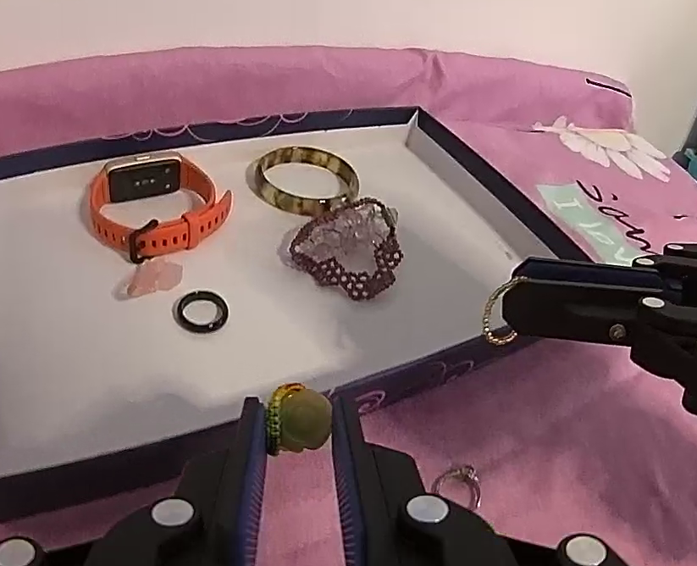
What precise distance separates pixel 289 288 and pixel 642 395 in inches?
7.68

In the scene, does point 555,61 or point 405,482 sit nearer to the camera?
point 405,482

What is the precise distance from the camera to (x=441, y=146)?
34.6 cm

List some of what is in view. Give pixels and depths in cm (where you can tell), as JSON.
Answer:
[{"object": "beaded bracelet", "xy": [346, 258]}, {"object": "black ring", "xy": [202, 313]}, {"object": "orange watch", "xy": [157, 214]}, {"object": "bangle", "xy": [305, 180]}, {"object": "pale green stone", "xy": [301, 420], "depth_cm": 12.6}, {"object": "pale pink ring", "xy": [147, 280]}]

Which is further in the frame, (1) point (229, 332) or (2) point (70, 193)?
(2) point (70, 193)

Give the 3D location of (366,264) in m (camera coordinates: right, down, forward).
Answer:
(0.009, -0.009, 0.258)

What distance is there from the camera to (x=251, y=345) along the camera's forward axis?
8.52 inches

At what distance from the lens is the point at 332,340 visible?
22.8cm

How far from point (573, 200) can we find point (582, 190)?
23mm

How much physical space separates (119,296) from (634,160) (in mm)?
497

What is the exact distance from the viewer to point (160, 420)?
0.592 ft

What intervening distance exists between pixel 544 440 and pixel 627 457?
0.048m

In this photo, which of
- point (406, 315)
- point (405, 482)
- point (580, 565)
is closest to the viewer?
point (580, 565)

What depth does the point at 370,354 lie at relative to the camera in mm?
227

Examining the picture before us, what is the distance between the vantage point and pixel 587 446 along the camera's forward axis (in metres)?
0.214

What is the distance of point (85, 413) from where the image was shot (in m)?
0.174

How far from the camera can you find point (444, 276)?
27.6cm

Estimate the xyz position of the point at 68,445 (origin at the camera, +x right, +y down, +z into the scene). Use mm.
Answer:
(-100, 59, 162)
